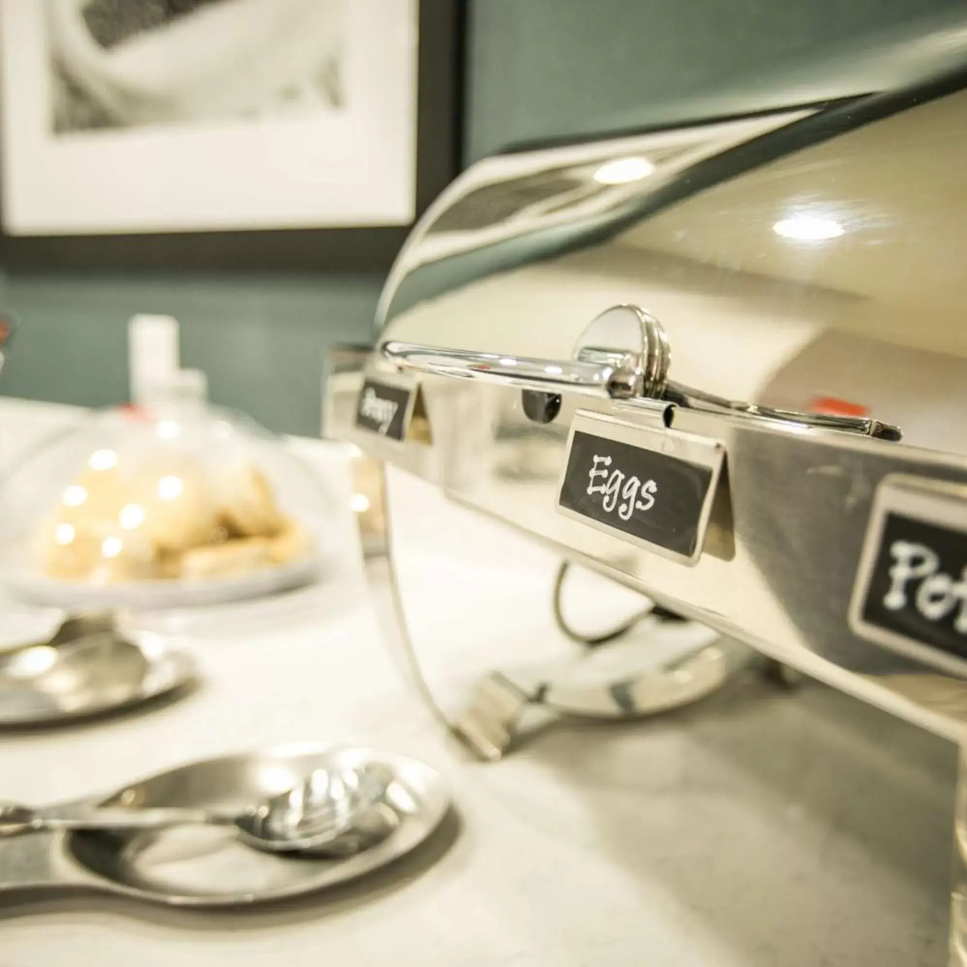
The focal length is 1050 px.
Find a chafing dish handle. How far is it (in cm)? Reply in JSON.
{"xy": [601, 382], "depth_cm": 39.4}
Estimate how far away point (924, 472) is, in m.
0.27
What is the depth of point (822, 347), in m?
0.37
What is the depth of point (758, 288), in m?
0.40
